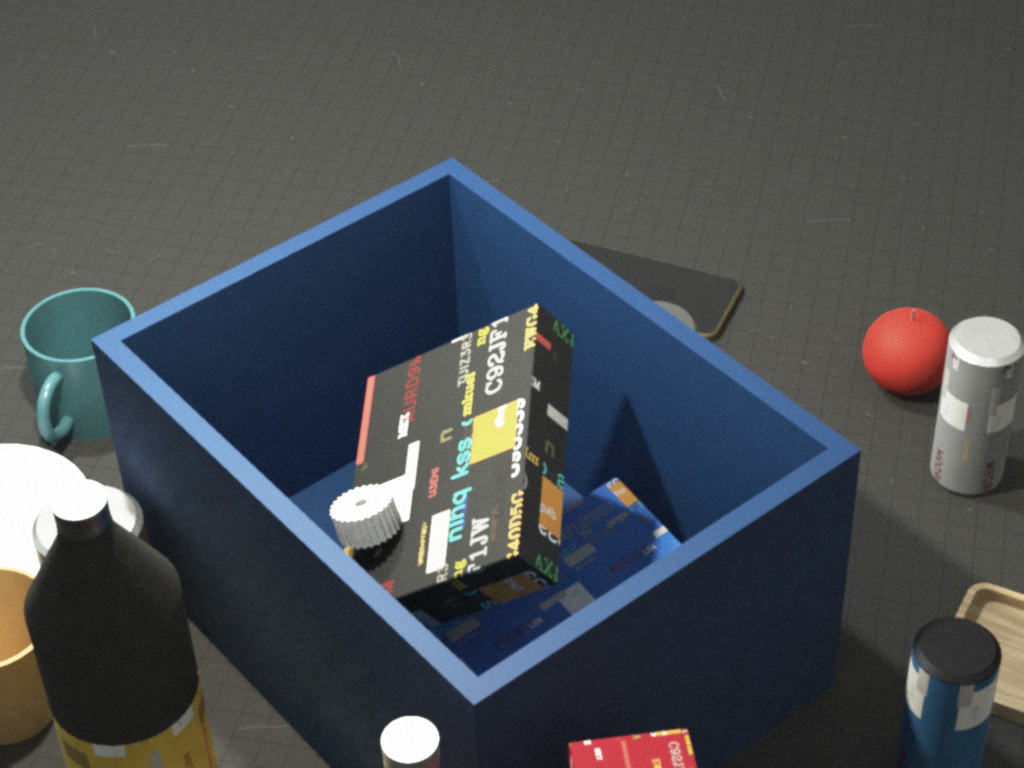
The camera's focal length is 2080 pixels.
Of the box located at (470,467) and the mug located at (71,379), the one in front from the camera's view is the box.
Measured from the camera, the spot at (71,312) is 1.63 m away.
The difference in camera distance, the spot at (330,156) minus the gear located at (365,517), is 0.58 m.
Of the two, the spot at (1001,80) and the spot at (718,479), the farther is the spot at (1001,80).
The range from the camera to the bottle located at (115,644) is 1.14 m.
